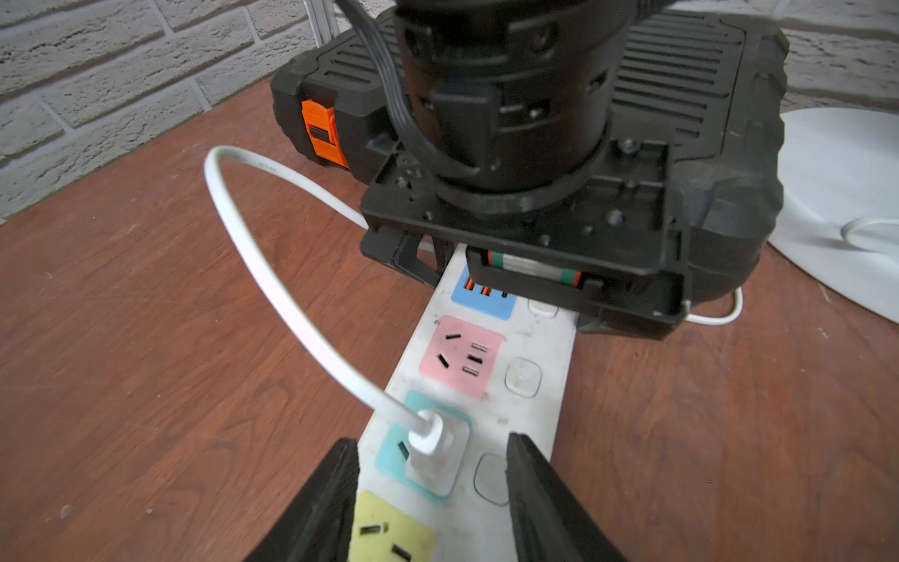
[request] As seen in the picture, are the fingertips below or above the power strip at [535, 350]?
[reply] Below
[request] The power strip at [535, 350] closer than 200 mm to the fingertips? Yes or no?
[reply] Yes
